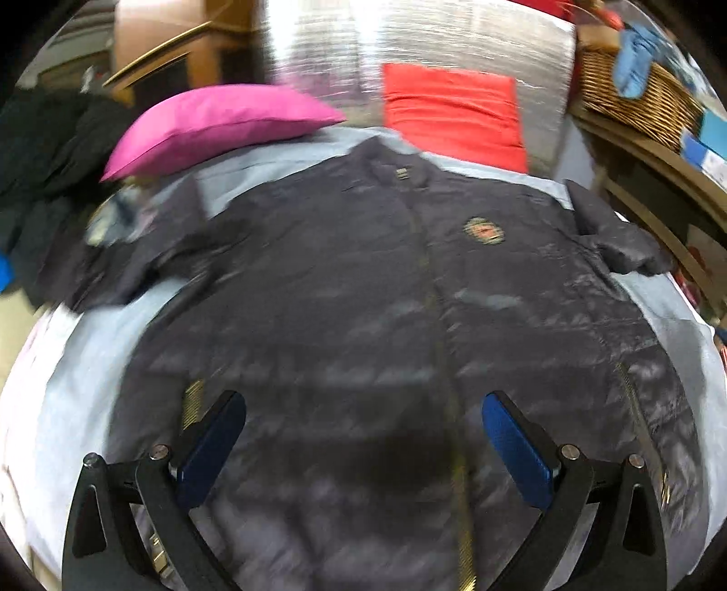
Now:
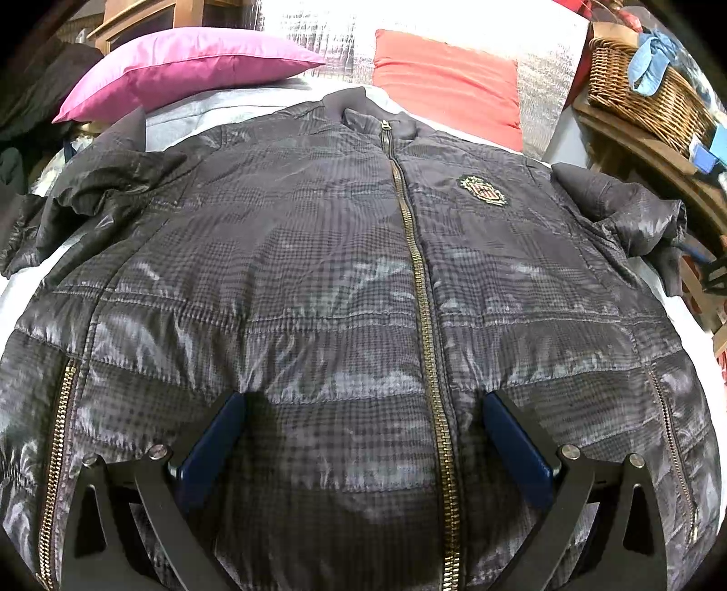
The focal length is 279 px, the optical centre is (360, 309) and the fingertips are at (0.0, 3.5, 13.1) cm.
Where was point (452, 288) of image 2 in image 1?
[455, 320]
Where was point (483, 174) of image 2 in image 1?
[487, 212]
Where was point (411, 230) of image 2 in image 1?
[427, 278]
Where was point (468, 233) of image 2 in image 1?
[469, 274]
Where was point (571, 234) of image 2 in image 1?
[561, 252]
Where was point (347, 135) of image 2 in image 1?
[372, 190]
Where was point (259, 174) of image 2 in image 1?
[309, 235]
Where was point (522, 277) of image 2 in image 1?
[506, 305]
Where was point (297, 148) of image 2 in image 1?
[333, 206]
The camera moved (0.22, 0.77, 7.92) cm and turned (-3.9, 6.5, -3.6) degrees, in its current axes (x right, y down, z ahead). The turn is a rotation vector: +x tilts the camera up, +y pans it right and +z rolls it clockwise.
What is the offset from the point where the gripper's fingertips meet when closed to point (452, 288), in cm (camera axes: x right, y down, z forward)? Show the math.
Match in image 1: (455, 320)
Lens distortion: small
Corrected for the turn = (455, 320) rotated by (3.9, -6.5, 3.6) degrees = (421, 306)
Parallax in x = 421 − 452 = -31 px
Pixels from centre = 421 − 360 = 61 px
Depth = (focal length × move right − pixels from centre × move ahead) / parallax = (279 × 0.22 − 61 × 7.92) / (-31) = (61.38 − 483.12) / (-31) = -421.74 / (-31) = 13.6 cm
Right of the camera = (x − centre x) × depth / focal length = (452 − 360) × 13.6 / 279 = 4.5 cm
Down from the camera = (y − centre y) × depth / focal length = (288 − 309) × 13.6 / 279 = -1.0 cm
Offset = (right, down, depth) − fingertips = (4.5, -1.0, 13.6) − (0.0, 3.5, 13.1) = (4.5, -4.5, 0.5) cm
Between the fingers? no
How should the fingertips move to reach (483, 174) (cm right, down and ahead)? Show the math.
Match in image 1: (487, 212)
Lens distortion: too large to triangulate
Depth ≈ 25.5 cm
Right of the camera ≈ 13.3 cm
Down from the camera ≈ -14.6 cm
Offset = (right, down, depth) − fingertips = (13.3, -14.6, 25.5) − (0.0, 3.5, 13.1) = (13.3, -18.1, 12.4) cm
Between the fingers? no
